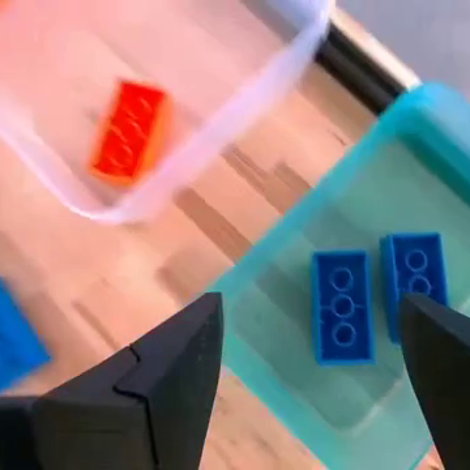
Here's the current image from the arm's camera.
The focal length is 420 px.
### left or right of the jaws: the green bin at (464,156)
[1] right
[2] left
1

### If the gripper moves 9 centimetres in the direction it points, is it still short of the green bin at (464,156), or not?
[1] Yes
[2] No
1

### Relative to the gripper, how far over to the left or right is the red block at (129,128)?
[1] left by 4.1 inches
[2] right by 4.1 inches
1

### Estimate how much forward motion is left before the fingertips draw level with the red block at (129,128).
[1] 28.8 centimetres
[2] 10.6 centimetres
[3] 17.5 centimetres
3

